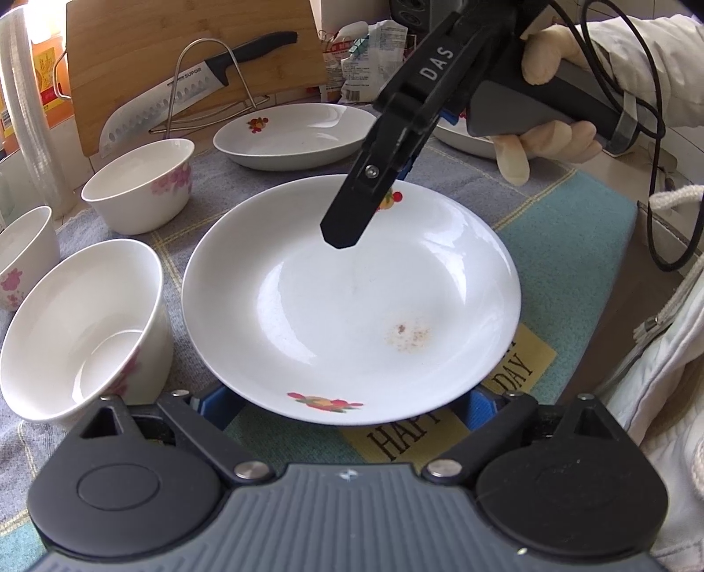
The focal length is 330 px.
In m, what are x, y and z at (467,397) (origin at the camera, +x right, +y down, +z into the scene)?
(0.046, 0.040, 0.117)

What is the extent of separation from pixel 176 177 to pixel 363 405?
22.1cm

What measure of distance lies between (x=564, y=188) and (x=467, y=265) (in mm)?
239

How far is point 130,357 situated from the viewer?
0.327ft

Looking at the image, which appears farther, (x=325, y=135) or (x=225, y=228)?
(x=325, y=135)

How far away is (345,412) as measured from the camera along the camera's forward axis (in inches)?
4.52

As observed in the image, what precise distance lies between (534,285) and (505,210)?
95 mm

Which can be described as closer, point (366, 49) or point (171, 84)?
point (171, 84)

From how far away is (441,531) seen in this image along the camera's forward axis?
0.04 m

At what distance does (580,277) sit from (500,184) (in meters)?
0.14

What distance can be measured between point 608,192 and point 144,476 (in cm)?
50.3

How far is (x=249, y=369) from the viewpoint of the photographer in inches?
5.32

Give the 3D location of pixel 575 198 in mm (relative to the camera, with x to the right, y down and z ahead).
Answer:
(256, -108, 291)

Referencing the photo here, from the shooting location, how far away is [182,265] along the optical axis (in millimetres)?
218

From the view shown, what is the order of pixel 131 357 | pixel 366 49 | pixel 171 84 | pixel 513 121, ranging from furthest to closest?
pixel 366 49 → pixel 171 84 → pixel 513 121 → pixel 131 357

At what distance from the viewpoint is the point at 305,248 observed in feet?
0.71

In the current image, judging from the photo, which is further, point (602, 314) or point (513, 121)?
point (602, 314)

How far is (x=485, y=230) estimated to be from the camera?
0.19 meters

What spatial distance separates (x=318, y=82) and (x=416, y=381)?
1.451 feet

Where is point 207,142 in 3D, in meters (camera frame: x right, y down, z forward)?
(-0.192, -0.207, 0.383)

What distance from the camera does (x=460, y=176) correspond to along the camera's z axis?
0.30m

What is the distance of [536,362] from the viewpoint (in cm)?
16.4

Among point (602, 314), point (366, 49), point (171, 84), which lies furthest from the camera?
point (366, 49)
